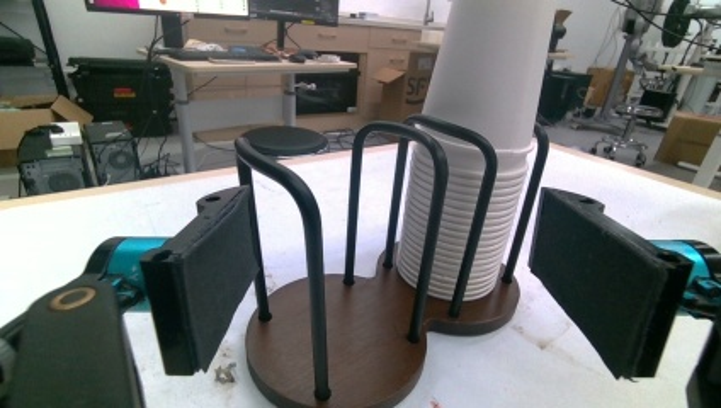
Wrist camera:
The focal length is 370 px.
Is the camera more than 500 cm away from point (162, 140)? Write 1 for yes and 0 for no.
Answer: 0
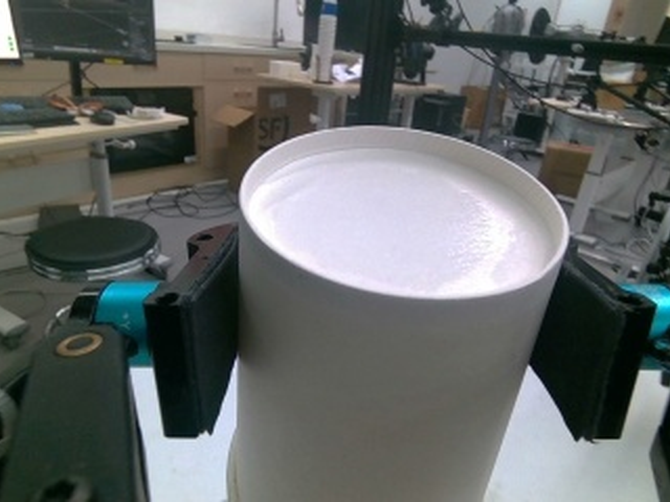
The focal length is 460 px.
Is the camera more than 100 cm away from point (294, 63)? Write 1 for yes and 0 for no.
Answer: 1
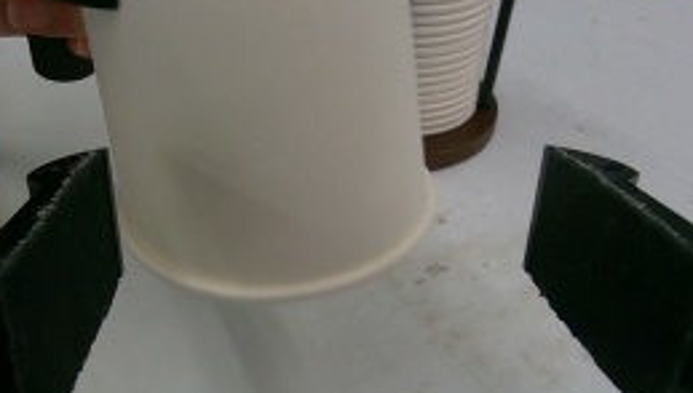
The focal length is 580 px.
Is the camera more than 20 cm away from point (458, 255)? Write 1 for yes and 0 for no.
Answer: 1
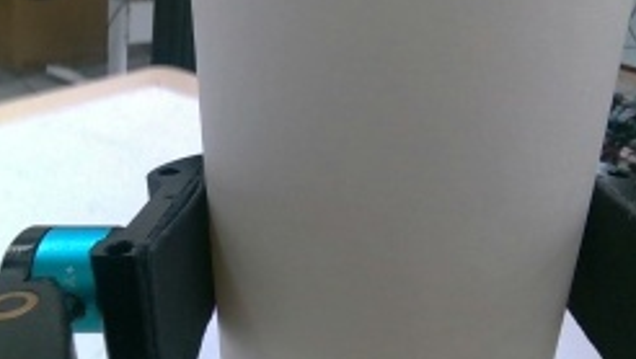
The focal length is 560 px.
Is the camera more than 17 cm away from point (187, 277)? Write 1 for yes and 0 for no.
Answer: 0
